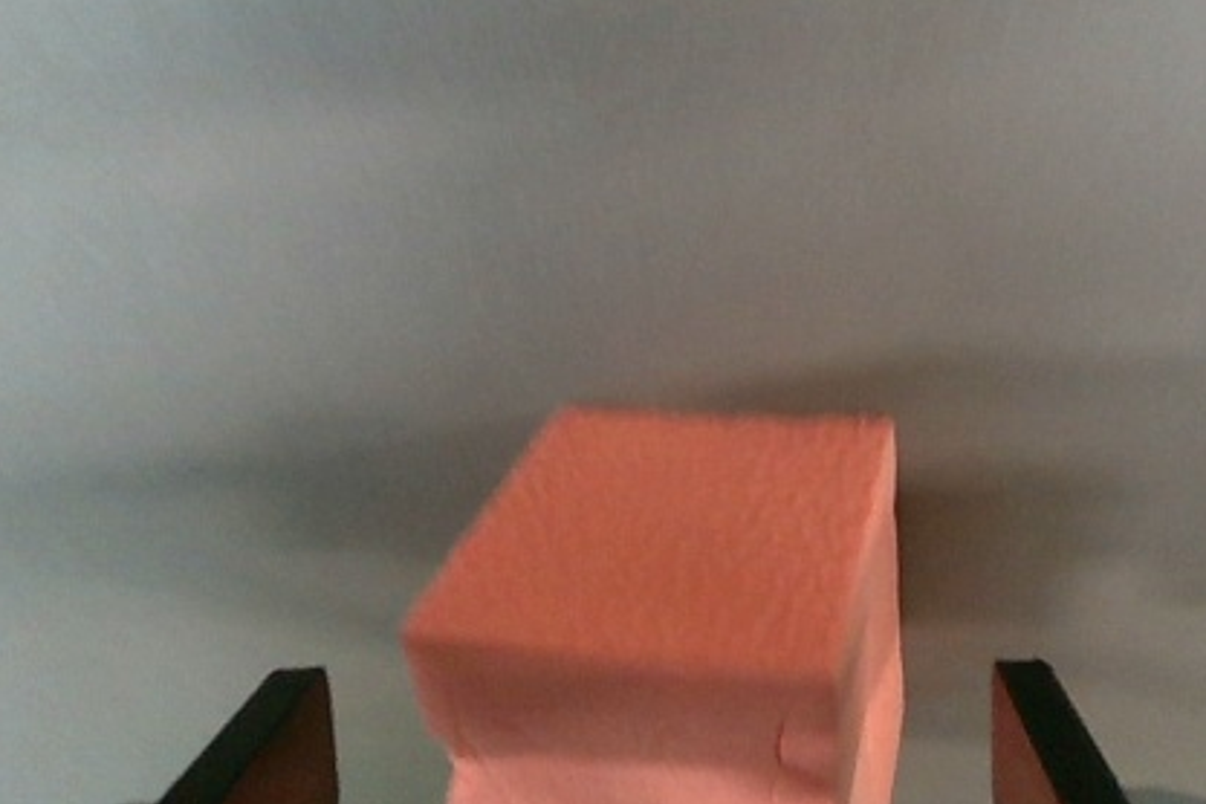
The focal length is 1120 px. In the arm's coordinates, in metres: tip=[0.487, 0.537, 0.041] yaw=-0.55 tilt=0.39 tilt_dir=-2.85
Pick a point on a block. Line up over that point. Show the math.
Block: pixel (675, 707)
Going straight down, the gripper lands at: (665, 683)
Offset right in the picture ≈ 0.007 m
Offset up in the picture ≈ 0.014 m, ignoring height (the point only appears below the landing spot because of the viewpoint)
Picture right, in the arm's axes = (cos(yaw), sin(yaw)) = (cos(-0.55), sin(-0.55)) = (0.853, -0.523)
Picture up, in the arm's axes = (-sin(yaw), cos(yaw)) = (0.523, 0.853)
Move = offset right · picture right + offset up · picture up = 0.007 · (0.853, -0.523) + 0.014 · (0.523, 0.853) = (0.013, 0.008) m
New position = tip + move = (0.487, 0.537) + (0.013, 0.008) = (0.500, 0.545) m
Length of the move = √(0.013² + 0.008²) = 0.015 m
Lined up to begin with (within 0.02 m)? 0.015 < 0.02, so yes
